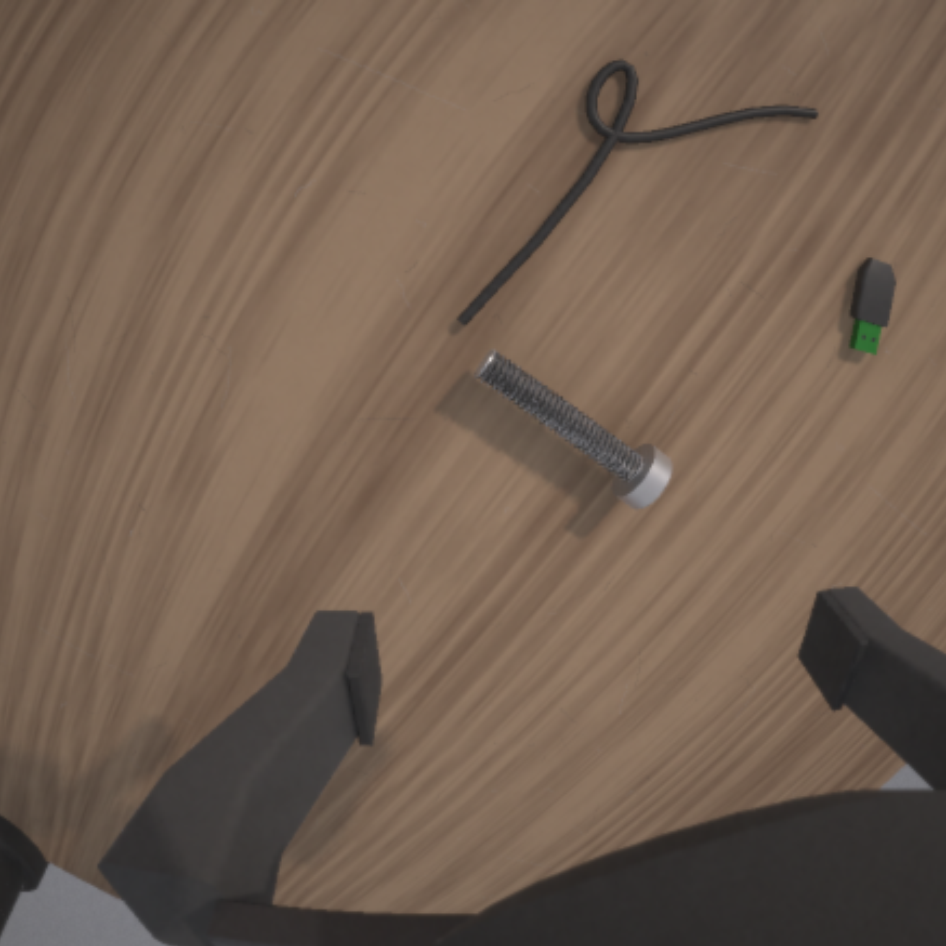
- Tell me how the hand must move, in its own frame, to be at the USB stick near column 871, row 304.
(A) left 0.13 metres, down 0.06 metres and forward 0.12 metres
(B) right 0.13 metres, down 0.06 metres and forward 0.12 metres
(C) left 0.13 metres, up 0.06 metres and forward 0.12 metres
(D) right 0.13 metres, up 0.06 metres and forward 0.12 metres
- D
- Check the distance from my fingertips to the bolt near column 579, row 429.
(A) 0.15 metres
(B) 0.10 metres
- B
- how far do I still have to push forward to be even with the surface at column 644, row 200
(A) 0.20 metres
(B) 0.07 metres
(C) 0.12 metres
- C
- From the tips of the fingers, how far is it to the surface at column 579, row 821?
(A) 0.25 metres
(B) 0.48 metres
- A
- is the surface at column 644, row 200 on the gripper's right side
(A) Yes
(B) No
- A
